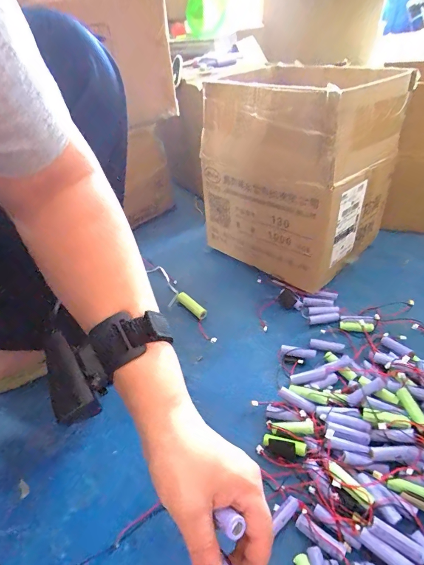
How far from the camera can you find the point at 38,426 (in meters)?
0.458

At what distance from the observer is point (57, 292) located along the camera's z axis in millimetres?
276

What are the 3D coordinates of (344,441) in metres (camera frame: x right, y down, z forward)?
(0.151, 0.182, 0.364)

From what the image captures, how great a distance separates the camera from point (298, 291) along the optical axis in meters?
0.580

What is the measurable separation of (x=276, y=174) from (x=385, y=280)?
313mm

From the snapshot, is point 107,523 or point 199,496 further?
point 107,523

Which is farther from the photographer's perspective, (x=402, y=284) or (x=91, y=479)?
(x=402, y=284)

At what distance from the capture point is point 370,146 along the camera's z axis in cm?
54.5

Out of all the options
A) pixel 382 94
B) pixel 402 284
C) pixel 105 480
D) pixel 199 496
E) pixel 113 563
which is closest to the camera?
pixel 199 496

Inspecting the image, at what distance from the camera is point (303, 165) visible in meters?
0.494

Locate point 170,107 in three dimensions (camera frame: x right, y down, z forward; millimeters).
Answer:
(-71, -304, 608)

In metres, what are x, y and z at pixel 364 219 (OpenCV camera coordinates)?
(0.267, -0.108, 0.583)

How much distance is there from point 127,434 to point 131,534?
0.113 meters

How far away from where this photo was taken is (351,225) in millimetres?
543

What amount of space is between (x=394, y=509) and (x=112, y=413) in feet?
1.130

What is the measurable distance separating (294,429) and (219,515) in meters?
0.211

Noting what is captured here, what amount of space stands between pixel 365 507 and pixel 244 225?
0.453 meters

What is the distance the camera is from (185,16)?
1.102m

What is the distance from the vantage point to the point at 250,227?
60.4cm

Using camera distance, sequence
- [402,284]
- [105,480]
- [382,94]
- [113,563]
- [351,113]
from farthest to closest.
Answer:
[402,284] → [351,113] → [382,94] → [105,480] → [113,563]

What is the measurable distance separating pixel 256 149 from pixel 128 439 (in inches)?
18.68

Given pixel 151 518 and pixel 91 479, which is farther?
pixel 91 479

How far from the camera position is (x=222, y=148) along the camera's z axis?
0.622 metres
